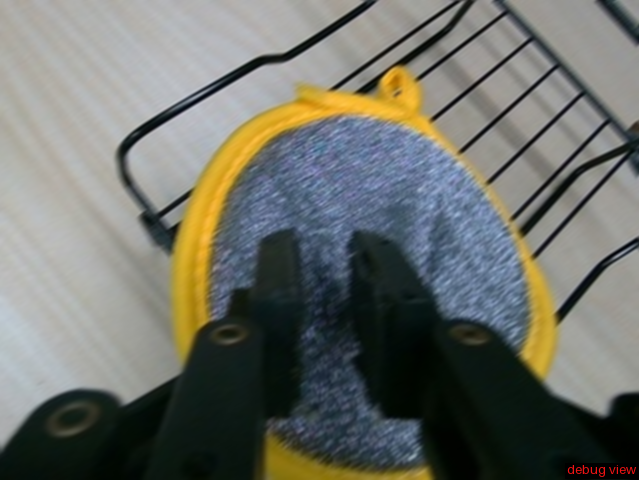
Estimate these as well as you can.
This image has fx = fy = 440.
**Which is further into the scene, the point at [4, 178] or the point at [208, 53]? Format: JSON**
{"value": "point at [208, 53]"}

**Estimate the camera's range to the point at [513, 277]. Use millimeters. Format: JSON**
{"value_mm": 135}

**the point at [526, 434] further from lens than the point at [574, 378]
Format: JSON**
{"value": false}

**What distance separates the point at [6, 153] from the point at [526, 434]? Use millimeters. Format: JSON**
{"value_mm": 205}

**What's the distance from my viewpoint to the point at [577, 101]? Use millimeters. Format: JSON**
{"value_mm": 260}

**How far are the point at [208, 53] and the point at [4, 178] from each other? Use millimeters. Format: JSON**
{"value_mm": 108}

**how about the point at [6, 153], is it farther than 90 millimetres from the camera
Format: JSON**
{"value": true}

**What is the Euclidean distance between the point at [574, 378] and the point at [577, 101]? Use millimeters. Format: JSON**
{"value_mm": 155}

